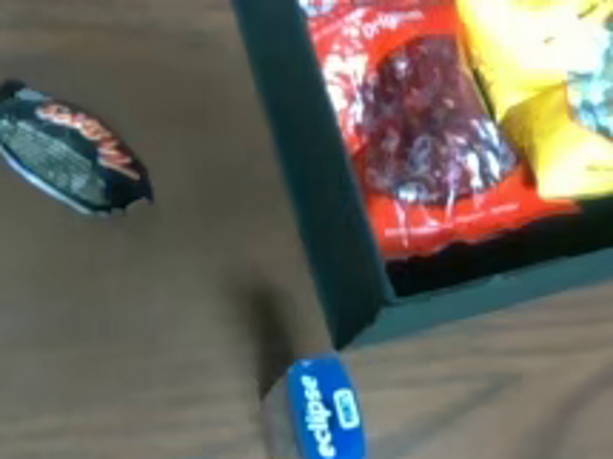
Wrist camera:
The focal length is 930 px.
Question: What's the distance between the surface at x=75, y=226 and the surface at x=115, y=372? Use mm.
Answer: About 65 millimeters.

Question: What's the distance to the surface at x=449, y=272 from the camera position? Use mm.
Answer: About 403 millimeters.

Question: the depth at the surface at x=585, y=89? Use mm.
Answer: About 411 millimeters.

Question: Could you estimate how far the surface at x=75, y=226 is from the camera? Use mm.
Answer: About 403 millimeters.

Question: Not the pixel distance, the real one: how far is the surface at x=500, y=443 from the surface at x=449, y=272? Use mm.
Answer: About 79 millimeters.

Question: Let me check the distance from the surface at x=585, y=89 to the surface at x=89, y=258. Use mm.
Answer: About 231 millimeters.

